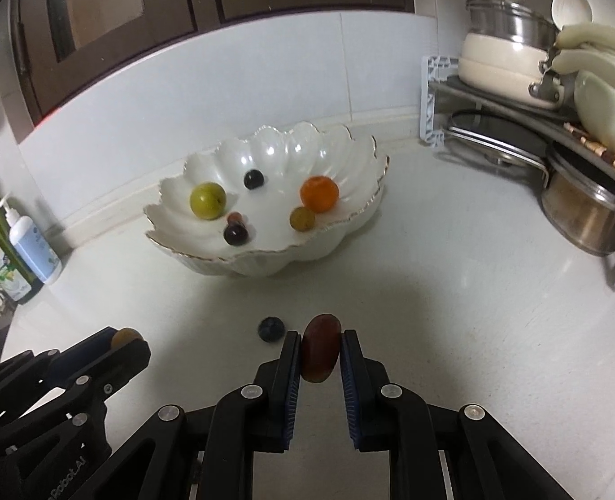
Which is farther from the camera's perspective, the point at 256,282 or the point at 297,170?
the point at 297,170

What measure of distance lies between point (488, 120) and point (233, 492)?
611 mm

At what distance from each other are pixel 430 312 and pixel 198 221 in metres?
0.29

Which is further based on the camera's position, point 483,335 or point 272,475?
point 483,335

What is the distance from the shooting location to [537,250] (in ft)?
0.79

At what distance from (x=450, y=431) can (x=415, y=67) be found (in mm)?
526

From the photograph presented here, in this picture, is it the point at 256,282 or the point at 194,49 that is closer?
the point at 256,282

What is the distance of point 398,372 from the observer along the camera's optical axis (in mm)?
184

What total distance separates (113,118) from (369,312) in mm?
450

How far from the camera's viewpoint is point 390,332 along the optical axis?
210 mm

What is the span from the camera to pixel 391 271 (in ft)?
0.84

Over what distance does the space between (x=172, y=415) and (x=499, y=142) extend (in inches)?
16.81

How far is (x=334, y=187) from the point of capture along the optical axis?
307 mm

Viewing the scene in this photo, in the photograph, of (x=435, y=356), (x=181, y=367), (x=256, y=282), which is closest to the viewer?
(x=435, y=356)

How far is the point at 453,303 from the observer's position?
21.8 cm

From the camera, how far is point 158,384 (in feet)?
0.66

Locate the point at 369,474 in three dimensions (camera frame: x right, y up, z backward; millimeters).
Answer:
(39, -146, -133)

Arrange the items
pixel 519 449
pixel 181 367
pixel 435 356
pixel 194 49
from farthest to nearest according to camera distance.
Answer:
pixel 194 49
pixel 181 367
pixel 435 356
pixel 519 449

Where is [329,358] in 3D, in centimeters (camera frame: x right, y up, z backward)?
(0.9, -4.7, -11.3)

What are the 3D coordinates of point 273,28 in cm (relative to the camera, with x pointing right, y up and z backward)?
(-5.3, 32.5, -30.6)

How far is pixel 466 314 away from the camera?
0.21 meters

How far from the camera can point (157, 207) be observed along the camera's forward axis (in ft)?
0.99

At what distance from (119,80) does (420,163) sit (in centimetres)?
49.1
